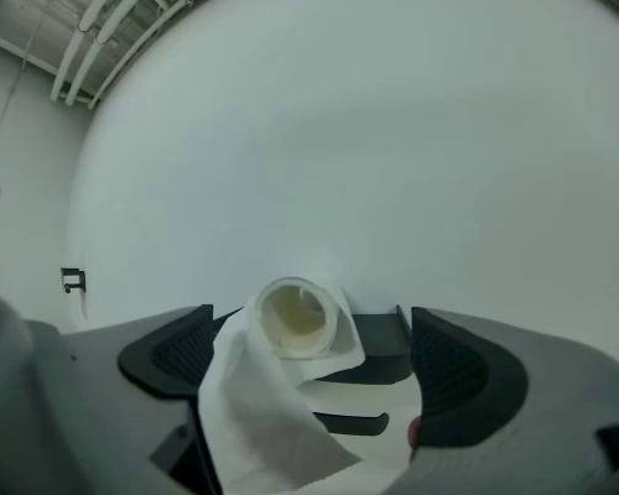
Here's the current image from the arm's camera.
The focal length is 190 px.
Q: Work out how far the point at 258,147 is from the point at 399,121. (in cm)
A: ~19.8cm
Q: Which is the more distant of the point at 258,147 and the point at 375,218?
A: the point at 258,147
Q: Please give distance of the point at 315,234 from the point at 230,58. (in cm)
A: ~45.7cm
